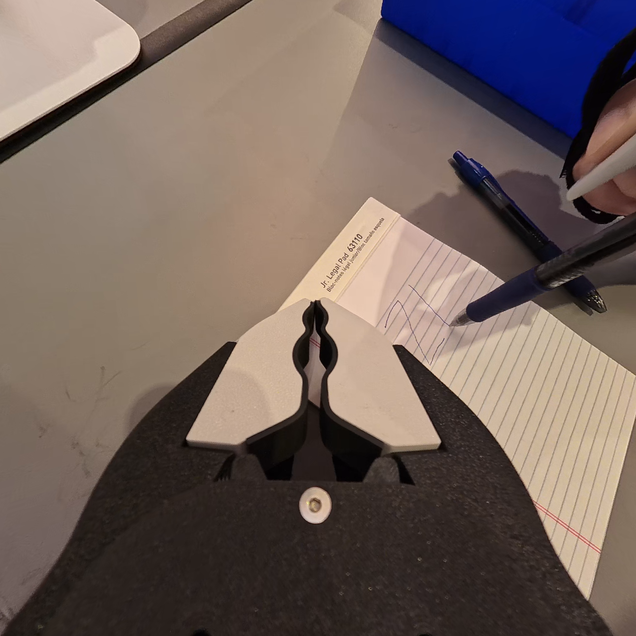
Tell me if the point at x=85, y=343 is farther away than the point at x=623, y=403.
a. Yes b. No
b.
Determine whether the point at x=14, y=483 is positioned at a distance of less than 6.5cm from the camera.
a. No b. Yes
a.
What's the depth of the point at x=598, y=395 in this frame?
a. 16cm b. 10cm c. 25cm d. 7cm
a.
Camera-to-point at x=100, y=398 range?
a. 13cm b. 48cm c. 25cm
a.
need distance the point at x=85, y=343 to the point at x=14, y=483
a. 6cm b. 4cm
a.
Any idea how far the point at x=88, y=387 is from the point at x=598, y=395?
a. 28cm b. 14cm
a.
